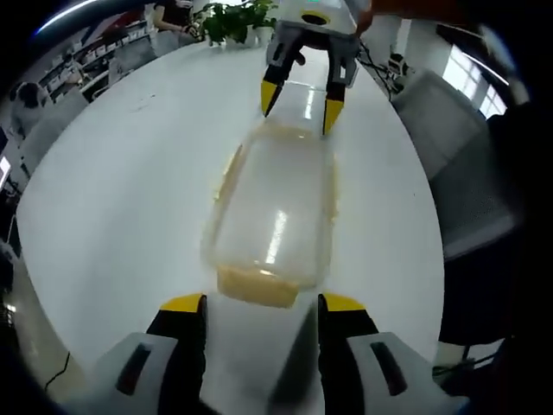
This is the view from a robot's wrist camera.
Tell me if the yellow latch near (256, 285) is nearer to the camera than 7 cm.
no
Tell me if the spot at (317, 277) is nearer to the camera than 30 cm.
yes
Tell me if the spot at (382, 302) is nearer to the camera than 5.3 cm.
no
Tell me if the spot at (175, 292) is nearer to the camera than 30 cm.
yes
Tell me if the round white table near (121, 181) is nearer to the camera than 50 cm.
yes
Tell me if the spot at (295, 316) is nearer to the camera than 7 cm.
no
What's the distance from my viewpoint to the spot at (378, 107)? Tell me briefly.
Along the camera's viewing axis, the spot at (378, 107) is 29.4 cm out.
